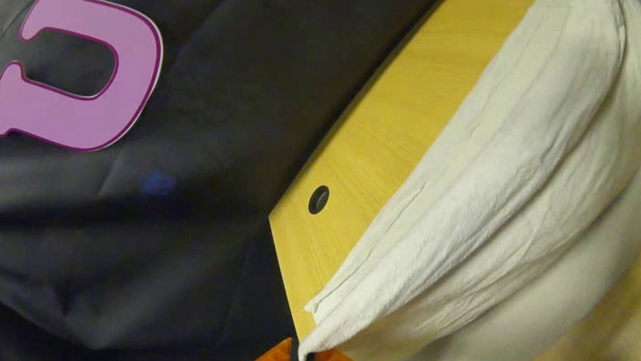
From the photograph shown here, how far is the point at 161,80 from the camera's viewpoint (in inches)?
15.89

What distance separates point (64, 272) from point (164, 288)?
10.18 inches

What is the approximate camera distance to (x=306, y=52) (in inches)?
20.22

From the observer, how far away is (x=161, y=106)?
1.396 ft

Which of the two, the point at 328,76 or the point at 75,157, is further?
the point at 328,76

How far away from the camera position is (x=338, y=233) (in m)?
0.46

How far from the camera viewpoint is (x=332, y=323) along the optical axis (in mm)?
110

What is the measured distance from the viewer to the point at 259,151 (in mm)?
576

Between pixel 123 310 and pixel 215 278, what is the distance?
265mm

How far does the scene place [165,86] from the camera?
0.41m

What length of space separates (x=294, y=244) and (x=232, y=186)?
191mm

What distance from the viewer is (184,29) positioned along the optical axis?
385mm

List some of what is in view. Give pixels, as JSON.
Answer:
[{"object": "light wooden table", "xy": [379, 147]}]

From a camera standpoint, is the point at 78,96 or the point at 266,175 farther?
the point at 266,175

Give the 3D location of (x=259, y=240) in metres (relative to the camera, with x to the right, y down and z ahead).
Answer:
(-0.150, 0.164, 0.680)

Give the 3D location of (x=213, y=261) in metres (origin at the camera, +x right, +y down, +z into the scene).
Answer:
(-0.253, 0.212, 0.626)

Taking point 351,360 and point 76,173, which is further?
point 76,173

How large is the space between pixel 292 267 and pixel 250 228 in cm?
18.6
